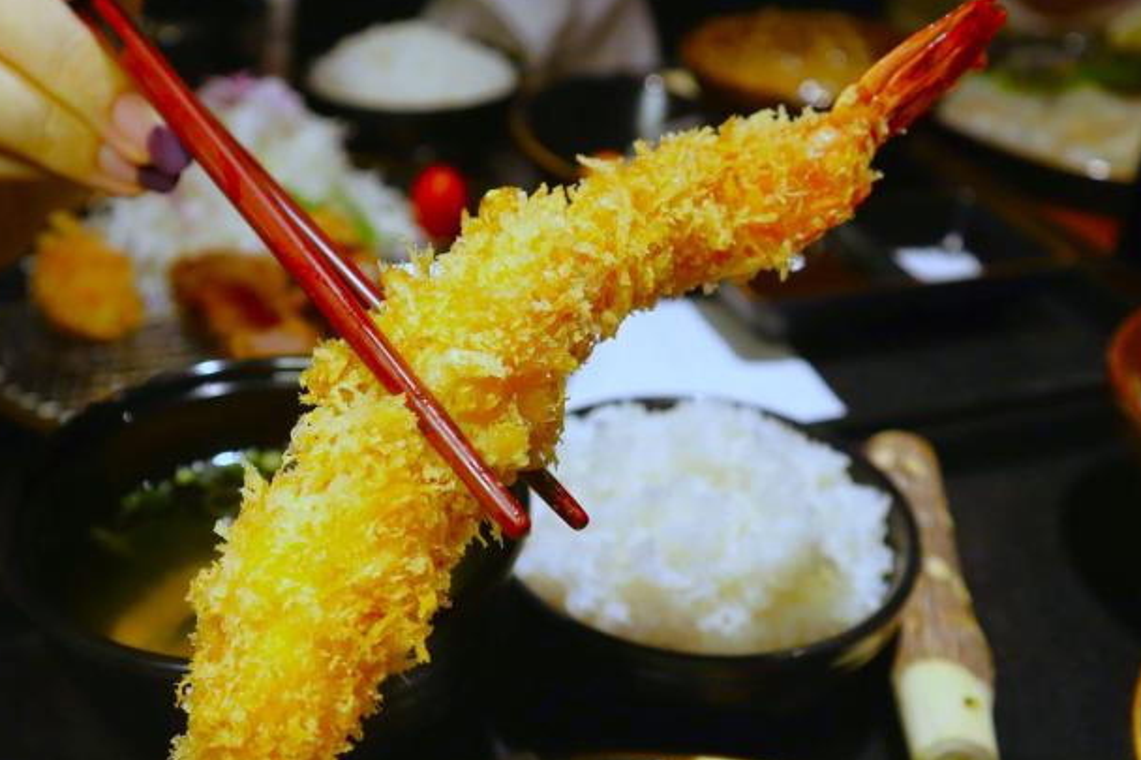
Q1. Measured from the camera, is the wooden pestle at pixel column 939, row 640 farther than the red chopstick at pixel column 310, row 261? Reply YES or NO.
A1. YES

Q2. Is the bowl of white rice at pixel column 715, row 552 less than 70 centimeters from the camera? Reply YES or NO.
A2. YES

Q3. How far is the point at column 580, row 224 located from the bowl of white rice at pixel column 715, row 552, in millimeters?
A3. 111 millimeters

